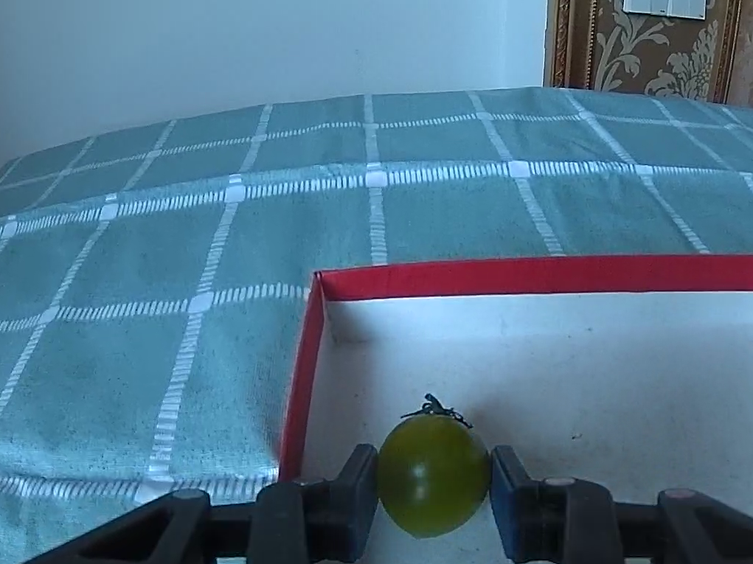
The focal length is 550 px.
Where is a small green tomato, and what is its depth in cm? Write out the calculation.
Position in the image: (433, 476)
Edges: (389, 515), (473, 431)
Size in pixels = sqrt((473 - 389)**2 + (515 - 431)**2) = 119 px
Physical size ~ 3.1 cm
Distance = focal length * physical size / size in pixels = 550 * 3.1 / 119 = 14.3 cm
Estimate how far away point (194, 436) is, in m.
0.18
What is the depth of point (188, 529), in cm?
7.8
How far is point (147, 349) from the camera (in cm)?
21.9
